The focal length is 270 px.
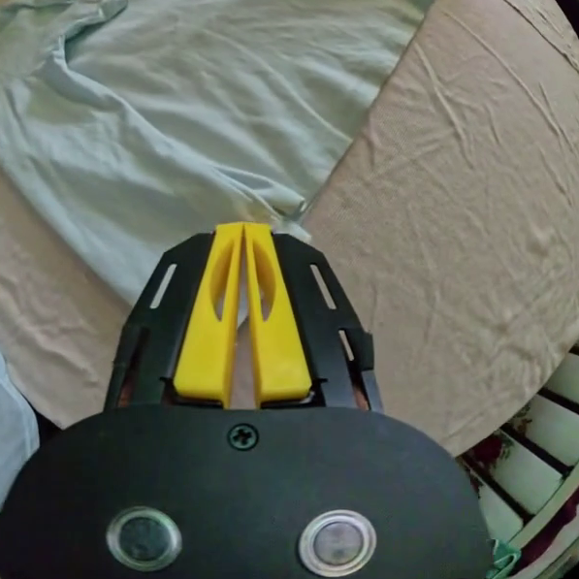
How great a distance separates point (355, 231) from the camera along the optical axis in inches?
7.49

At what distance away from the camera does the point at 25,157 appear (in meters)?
0.142

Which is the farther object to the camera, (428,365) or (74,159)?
(428,365)

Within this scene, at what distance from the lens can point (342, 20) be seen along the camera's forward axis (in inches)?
6.14

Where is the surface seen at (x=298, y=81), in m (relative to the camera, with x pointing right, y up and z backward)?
(0.012, 0.149, -0.162)

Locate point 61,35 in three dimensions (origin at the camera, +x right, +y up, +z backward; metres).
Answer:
(-0.215, 0.236, -0.120)

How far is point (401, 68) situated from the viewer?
0.174 meters

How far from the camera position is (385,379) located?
0.699 feet

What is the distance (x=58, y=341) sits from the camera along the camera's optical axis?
0.178 metres

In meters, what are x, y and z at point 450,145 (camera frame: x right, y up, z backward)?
(0.142, 0.110, -0.190)

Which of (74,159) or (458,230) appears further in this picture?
(458,230)

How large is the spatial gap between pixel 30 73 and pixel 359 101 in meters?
0.314

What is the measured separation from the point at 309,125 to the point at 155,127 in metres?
0.114

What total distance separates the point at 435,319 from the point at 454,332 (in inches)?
1.00

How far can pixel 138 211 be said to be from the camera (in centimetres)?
16.5

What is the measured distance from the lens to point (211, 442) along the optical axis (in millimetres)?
50

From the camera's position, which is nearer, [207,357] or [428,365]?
[207,357]

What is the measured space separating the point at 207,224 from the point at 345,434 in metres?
0.155

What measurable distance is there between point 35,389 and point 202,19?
1.222 feet

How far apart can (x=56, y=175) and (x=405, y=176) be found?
0.278 metres

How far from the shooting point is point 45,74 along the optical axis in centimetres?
12.7
